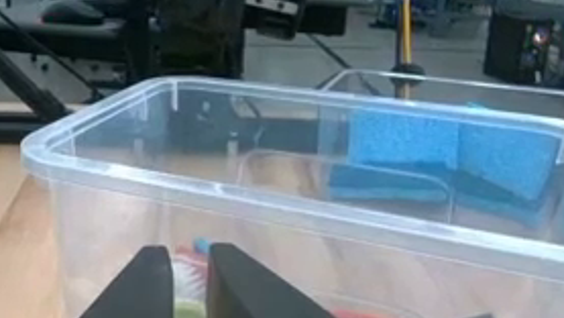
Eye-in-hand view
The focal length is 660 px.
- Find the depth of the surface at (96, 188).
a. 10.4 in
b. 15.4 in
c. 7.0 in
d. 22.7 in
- a
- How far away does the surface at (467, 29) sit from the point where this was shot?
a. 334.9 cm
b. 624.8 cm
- b
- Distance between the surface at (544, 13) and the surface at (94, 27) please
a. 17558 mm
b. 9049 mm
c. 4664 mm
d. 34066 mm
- c
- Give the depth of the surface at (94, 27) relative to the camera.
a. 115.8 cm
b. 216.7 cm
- a
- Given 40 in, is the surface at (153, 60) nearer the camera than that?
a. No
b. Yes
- b
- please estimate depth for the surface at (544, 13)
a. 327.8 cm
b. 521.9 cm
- b
